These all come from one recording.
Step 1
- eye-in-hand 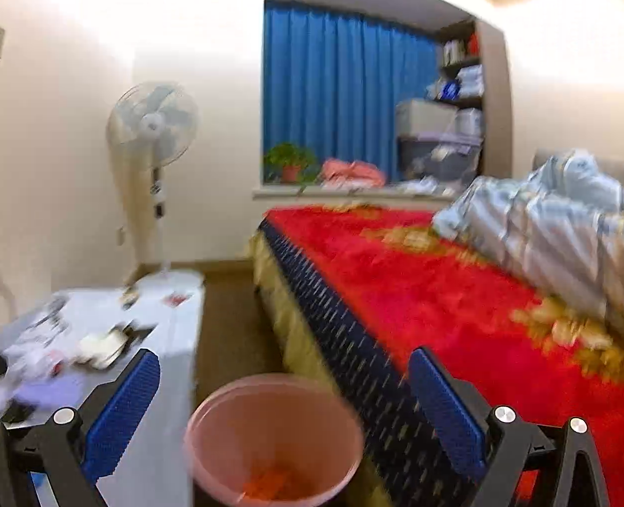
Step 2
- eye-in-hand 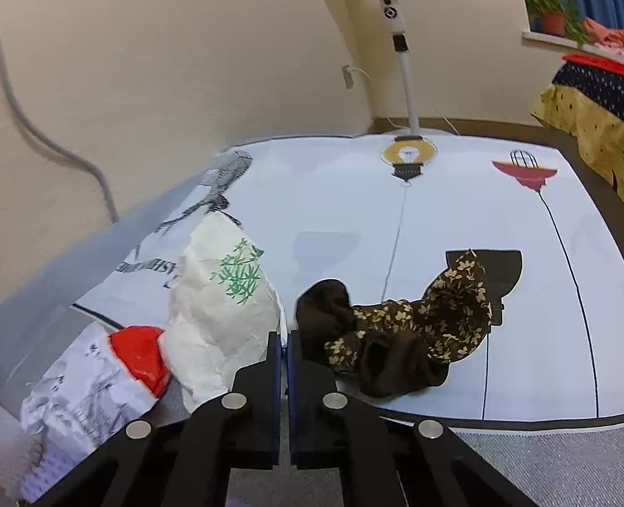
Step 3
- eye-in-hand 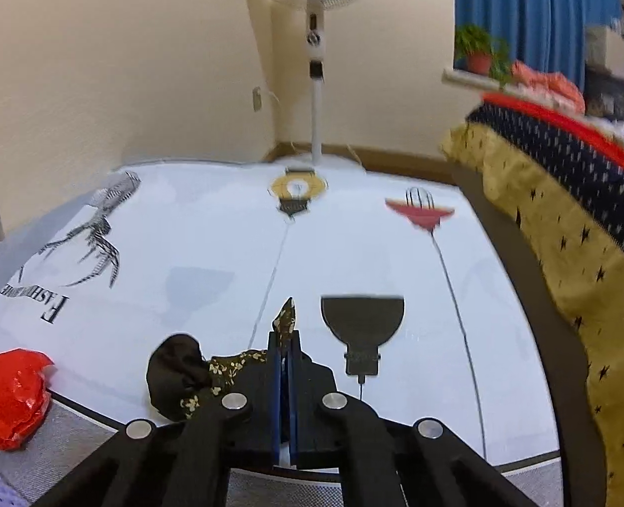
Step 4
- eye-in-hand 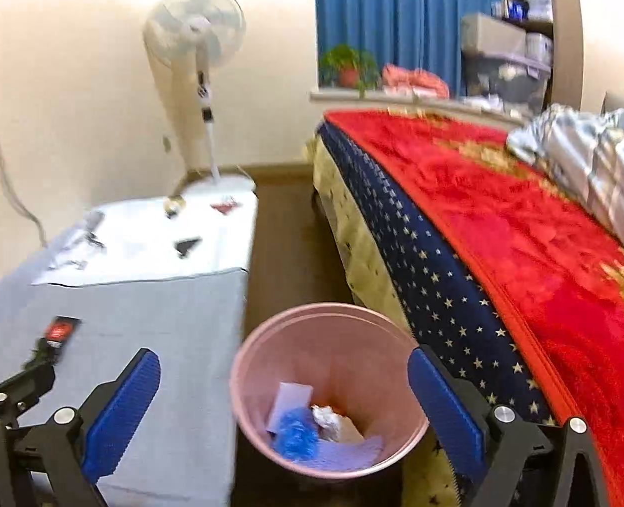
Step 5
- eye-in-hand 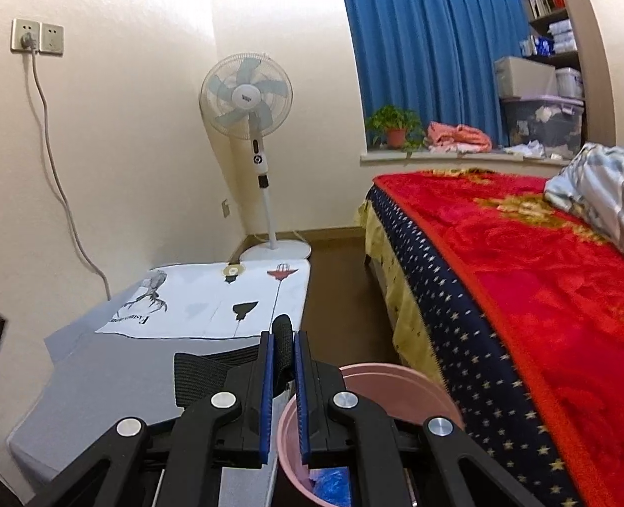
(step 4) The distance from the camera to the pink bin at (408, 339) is 0.4 metres.
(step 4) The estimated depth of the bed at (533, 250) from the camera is 0.3 metres.
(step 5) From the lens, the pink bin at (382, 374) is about 0.4 metres away.
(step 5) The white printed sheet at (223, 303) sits 0.7 metres from the camera.
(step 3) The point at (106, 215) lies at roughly 0.3 metres from the camera.
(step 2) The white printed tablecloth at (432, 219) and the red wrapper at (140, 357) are 0.2 metres apart.
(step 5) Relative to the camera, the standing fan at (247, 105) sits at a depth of 1.3 metres.
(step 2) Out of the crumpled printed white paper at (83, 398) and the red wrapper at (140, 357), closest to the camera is the crumpled printed white paper.
